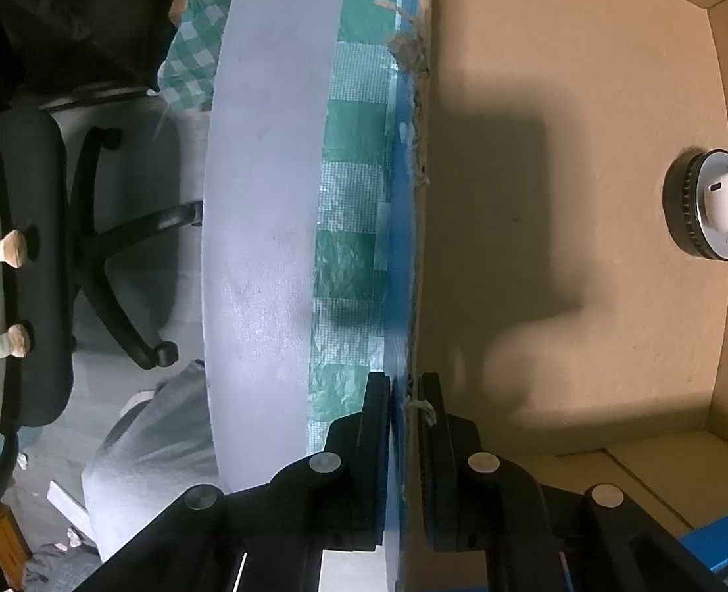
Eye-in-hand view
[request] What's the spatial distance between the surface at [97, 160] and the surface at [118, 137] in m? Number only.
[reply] 0.098
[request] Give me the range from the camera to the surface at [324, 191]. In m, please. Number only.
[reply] 0.170
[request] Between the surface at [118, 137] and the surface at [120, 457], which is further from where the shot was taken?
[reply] surface at [118, 137]
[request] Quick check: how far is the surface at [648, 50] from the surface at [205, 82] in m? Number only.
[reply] 0.738
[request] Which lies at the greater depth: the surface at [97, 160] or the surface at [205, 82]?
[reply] surface at [97, 160]
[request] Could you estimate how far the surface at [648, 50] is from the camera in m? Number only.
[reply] 0.157
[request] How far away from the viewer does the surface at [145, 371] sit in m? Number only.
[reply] 1.004
